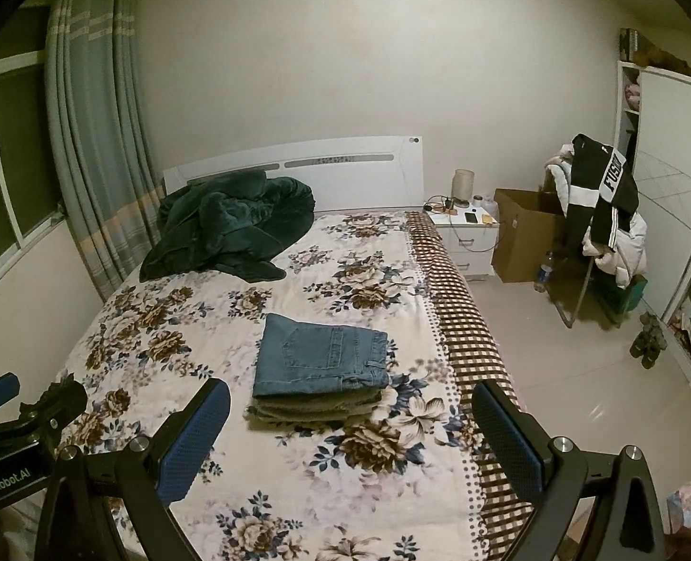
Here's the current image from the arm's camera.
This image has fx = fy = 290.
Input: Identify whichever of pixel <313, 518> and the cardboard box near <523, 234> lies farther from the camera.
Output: the cardboard box near <523, 234>
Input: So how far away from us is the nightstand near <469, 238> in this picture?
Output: ~1.78 metres
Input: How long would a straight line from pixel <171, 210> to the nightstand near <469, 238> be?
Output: ~1.95 metres
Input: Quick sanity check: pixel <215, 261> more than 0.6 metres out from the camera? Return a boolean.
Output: true
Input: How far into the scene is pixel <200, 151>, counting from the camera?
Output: ~1.75 metres
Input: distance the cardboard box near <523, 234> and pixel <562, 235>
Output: ~0.33 metres
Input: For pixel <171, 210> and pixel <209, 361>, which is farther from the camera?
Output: pixel <171, 210>
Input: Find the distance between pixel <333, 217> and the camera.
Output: ~1.82 metres
